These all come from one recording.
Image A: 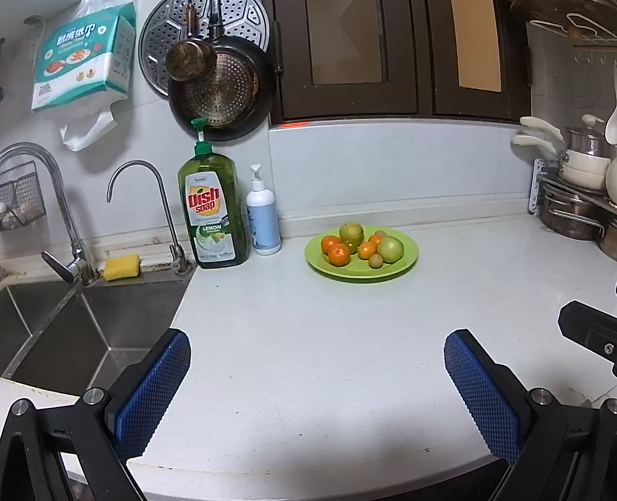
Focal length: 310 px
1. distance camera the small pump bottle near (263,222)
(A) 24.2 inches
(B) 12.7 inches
A
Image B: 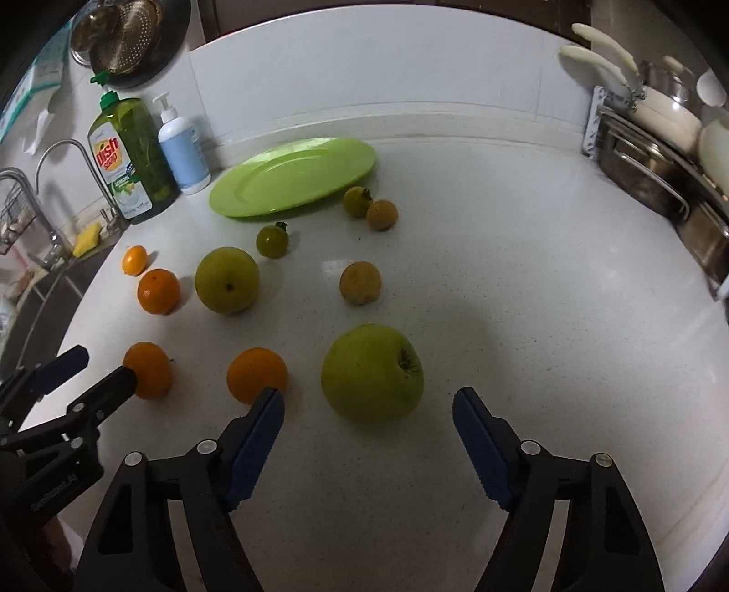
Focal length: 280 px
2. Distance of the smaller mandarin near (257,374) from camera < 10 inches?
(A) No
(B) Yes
B
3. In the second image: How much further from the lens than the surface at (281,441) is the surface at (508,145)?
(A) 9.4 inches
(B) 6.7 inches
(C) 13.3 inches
A
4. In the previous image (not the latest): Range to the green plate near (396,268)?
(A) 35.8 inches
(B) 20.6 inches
B
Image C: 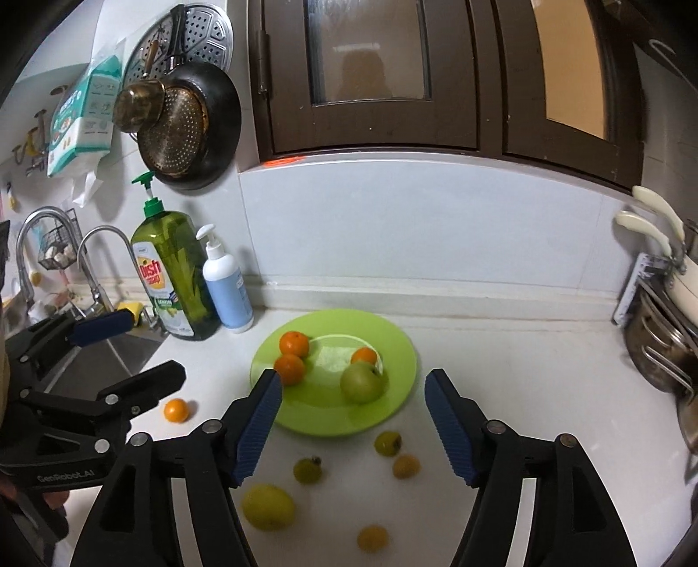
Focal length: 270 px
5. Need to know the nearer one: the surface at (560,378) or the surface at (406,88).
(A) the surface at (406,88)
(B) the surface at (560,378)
B
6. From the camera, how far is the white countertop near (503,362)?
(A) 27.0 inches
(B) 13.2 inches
B
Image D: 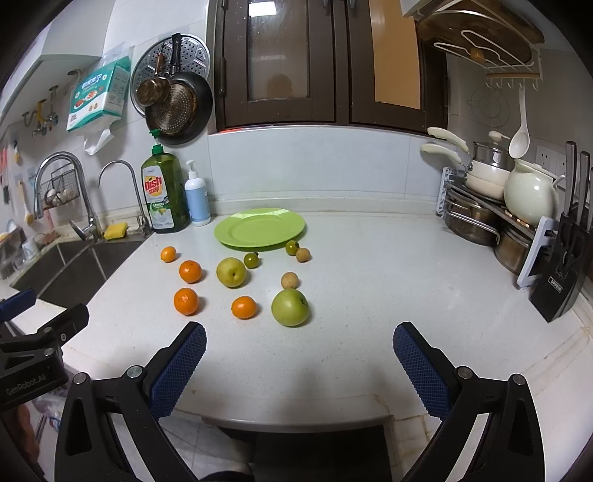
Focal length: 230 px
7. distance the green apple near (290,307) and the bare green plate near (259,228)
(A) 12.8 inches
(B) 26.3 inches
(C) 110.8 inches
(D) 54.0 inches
A
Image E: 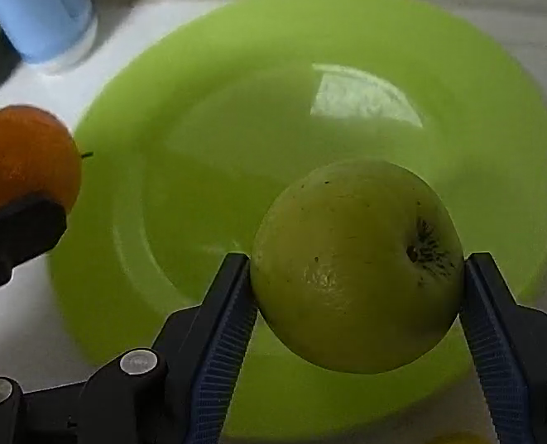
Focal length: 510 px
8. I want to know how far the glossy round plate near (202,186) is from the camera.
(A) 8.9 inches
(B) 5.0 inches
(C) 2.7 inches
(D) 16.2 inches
A
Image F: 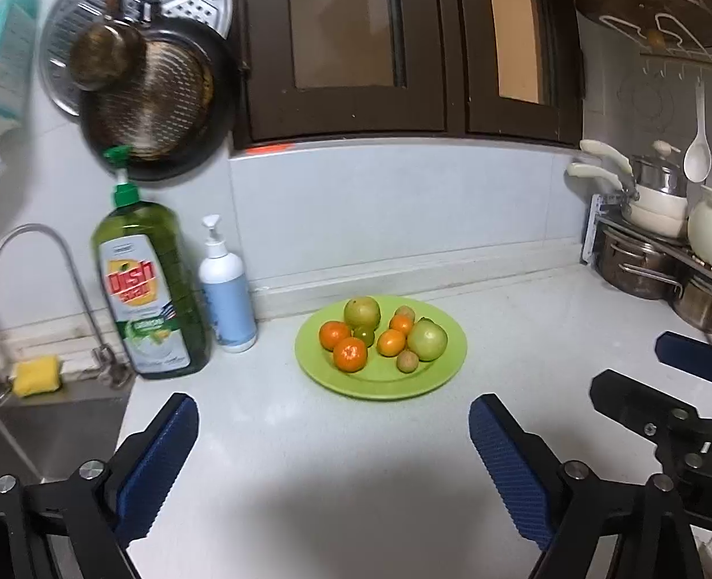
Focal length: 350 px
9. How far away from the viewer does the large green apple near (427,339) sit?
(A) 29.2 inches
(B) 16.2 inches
B
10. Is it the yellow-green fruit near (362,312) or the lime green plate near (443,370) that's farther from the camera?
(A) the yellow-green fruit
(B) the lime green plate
A
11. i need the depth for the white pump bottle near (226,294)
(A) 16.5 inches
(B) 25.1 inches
A
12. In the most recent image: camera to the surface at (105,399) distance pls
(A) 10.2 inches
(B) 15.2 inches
B
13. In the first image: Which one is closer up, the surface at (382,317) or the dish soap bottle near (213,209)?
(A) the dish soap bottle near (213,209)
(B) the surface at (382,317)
B
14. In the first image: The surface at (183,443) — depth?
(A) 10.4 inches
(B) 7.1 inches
A
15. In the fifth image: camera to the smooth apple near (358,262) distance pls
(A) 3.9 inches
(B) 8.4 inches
A
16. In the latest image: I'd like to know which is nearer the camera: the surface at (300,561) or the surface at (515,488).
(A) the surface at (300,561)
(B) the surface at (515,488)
B
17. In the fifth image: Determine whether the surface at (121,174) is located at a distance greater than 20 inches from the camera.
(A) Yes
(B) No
B
